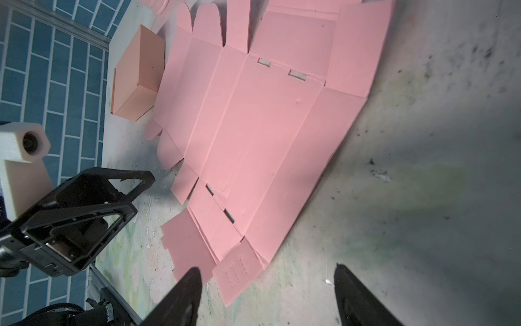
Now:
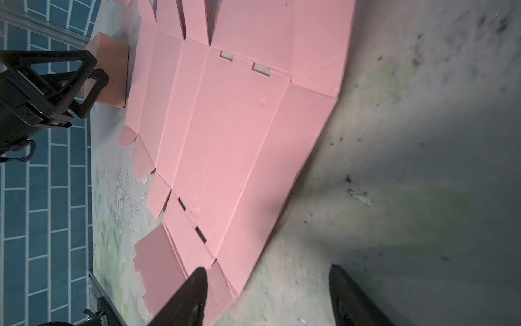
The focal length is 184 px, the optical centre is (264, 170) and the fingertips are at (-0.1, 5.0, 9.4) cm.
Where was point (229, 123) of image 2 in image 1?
[264, 118]
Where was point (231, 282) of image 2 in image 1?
[260, 254]
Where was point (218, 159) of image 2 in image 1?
[251, 148]
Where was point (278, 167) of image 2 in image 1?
[310, 154]
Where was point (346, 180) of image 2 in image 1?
[369, 163]
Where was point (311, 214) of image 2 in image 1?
[338, 192]
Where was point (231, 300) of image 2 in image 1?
[261, 268]
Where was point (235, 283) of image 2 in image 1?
[265, 254]
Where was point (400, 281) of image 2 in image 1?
[412, 239]
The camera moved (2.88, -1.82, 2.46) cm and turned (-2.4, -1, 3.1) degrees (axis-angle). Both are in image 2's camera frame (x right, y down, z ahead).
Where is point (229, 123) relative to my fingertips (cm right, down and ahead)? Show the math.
Same point in image 1: (264, 118)
Lens distortion: small
With the camera's turn undone = (264, 118) rotated by (2.4, 1, -3.1) degrees = (264, 110)
Disparity in x = 264 - 229 = 35 px
Pixels from centre = 264 - 264 = 0 px
Depth = (focal length * move right - pixels from centre * move ahead) / disparity = (184 * 2.88 - 0 * 2.46) / 35 = (529.92 - 0) / 35 = 529.92 / 35 = 15.1 cm
Right of the camera: about -2.9 cm
Down from the camera: about -3.6 cm
From the fingertips = (right, down, depth) - fingertips = (-2.9, -3.6, 15.1) - (-0.1, 5.0, 9.4) = (-2.8, -8.6, 5.7) cm
Is that point where the fingertips would close? no
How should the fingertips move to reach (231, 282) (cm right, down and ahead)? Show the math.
Same point in image 1: (260, 254)
Lens distortion: small
With the camera's turn undone = (260, 254) rotated by (2.4, 1, -3.1) degrees = (268, 245)
Disparity in x = 268 - 231 = 37 px
Pixels from centre = 268 - 264 = 4 px
Depth = (focal length * move right - pixels from centre * move ahead) / disparity = (184 * 2.88 - 4 * 2.46) / 37 = (529.92 - 9.84) / 37 = 520.08 / 37 = 14.1 cm
Right of the camera: about -2.6 cm
Down from the camera: about 8.0 cm
From the fingertips = (right, down, depth) - fingertips = (-2.6, 8.0, 14.1) - (-0.1, 5.0, 9.4) = (-2.5, 3.0, 4.7) cm
Is that point where the fingertips would close? no
